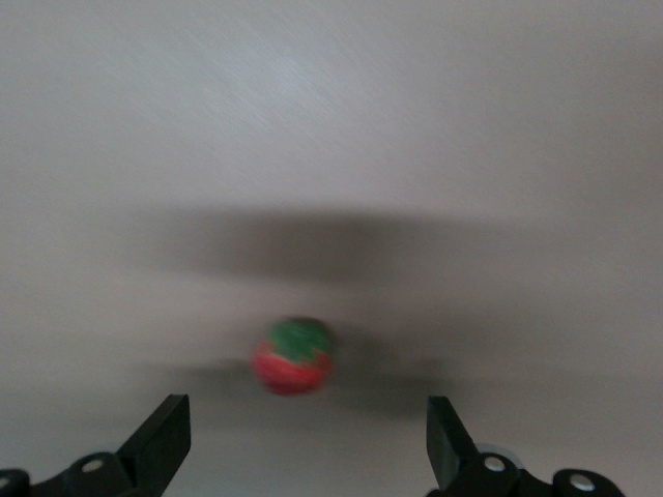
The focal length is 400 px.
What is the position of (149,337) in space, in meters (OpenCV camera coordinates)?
(-0.086, 0.039, 0.186)

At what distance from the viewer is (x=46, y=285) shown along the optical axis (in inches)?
7.01

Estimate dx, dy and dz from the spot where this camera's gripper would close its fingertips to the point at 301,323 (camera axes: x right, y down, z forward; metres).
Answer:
(-0.005, -0.029, 0.023)

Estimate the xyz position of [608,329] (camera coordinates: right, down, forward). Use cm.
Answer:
(13.7, 3.9, 20.0)

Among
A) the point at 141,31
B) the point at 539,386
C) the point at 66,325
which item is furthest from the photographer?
the point at 539,386

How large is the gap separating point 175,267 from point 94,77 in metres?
0.08

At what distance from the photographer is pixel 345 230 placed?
18.1cm

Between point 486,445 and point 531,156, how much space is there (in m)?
0.15

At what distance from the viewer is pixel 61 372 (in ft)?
0.61

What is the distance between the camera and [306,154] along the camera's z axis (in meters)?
0.17

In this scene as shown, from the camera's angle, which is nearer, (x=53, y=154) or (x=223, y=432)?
(x=53, y=154)

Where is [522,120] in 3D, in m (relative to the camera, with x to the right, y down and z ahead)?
(0.083, -0.058, 0.176)

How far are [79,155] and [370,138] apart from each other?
123 mm

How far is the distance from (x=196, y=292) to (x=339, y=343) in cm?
7.1

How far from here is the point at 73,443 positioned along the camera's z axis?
19.4 centimetres

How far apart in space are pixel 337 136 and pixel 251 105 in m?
0.04

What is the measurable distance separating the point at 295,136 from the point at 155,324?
0.11 metres

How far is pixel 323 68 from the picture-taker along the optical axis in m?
0.17

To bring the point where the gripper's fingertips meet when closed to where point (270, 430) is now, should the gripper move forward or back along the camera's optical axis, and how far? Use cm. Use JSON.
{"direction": "forward", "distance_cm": 3.5}

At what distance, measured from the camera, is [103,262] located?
17.7 cm

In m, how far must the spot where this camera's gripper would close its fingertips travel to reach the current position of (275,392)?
0.02

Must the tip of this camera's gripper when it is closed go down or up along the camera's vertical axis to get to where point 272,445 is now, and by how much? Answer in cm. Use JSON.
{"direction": "down", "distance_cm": 3.5}

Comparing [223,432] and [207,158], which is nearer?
[207,158]

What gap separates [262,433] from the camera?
7.87 inches

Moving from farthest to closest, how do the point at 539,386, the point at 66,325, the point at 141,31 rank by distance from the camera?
the point at 539,386, the point at 66,325, the point at 141,31

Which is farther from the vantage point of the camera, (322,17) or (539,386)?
(539,386)

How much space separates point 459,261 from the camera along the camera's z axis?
0.615 ft
